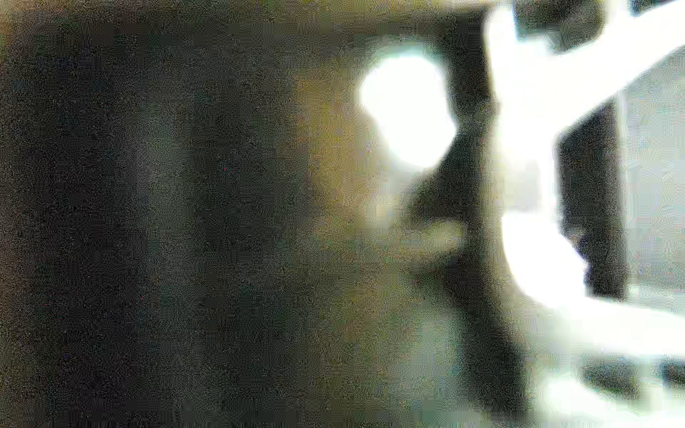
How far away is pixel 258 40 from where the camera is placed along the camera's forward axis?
31mm

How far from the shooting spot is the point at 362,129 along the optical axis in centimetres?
3.4

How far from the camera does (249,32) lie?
0.099 ft

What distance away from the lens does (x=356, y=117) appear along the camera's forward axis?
0.111ft

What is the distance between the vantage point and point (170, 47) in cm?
2.9
